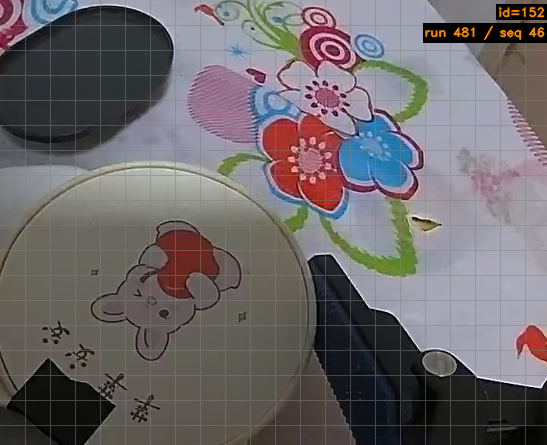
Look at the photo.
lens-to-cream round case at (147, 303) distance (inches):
4.1
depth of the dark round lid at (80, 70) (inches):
6.3
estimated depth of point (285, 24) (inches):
8.5
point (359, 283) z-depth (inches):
6.2
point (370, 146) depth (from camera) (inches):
7.4
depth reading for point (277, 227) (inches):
4.7
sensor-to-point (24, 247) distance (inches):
4.0
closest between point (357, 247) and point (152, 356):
point (152, 356)
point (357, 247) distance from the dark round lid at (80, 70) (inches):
4.5
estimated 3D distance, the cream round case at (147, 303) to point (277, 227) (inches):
1.4
